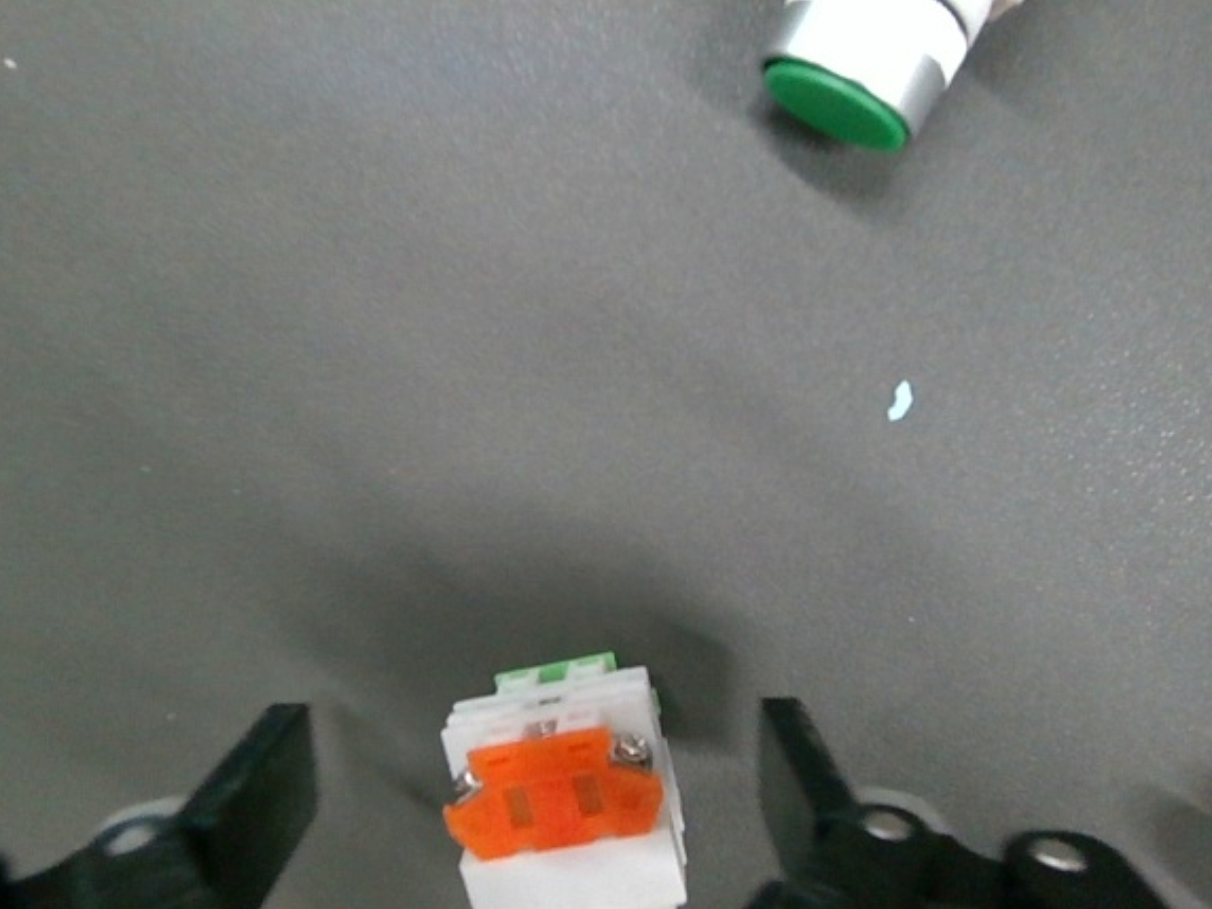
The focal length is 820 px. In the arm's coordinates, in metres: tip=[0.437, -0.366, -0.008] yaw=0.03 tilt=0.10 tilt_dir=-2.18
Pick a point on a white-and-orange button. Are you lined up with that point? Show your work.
White-and-orange button: at (562, 821)
Going straight down, the gripper lands at: (539, 760)
Gap right in the image ≈ 0.007 m
Gap up in the image ≈ 0.007 m (measured parallel to the ground, though from here the point appears below the landing spot)
Image right, in the arm's axes = (cos(yaw), sin(yaw)) = (cos(0.03), sin(0.03)) = (1.000, 0.030)
Image up, in the arm's axes = (-sin(yaw), cos(yaw)) = (-0.030, 1.000)
Move = gap right × image right + gap up × image up = 0.007 × (1.000, 0.030) + 0.007 × (-0.030, 1.000) = (0.007, 0.007) m
Goal = tip + move = (0.437, -0.366) + (0.007, 0.007) = (0.444, -0.359) m
Length of the move = √(0.007² + 0.007²) = 0.010 m
Lined up (within 0.02 m)? 0.010 < 0.02, so yes
